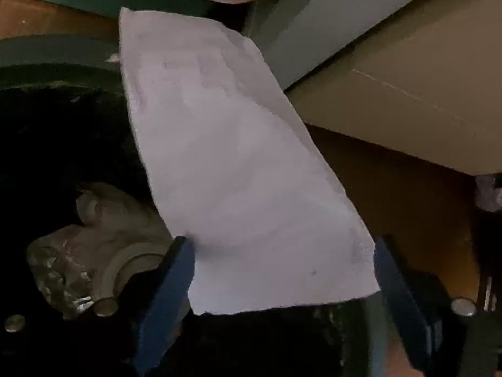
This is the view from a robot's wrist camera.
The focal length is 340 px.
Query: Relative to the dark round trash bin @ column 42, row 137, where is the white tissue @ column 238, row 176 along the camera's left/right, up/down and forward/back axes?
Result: Right by 105 mm, down by 16 mm, back by 21 mm
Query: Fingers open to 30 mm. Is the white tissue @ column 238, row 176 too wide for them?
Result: Yes
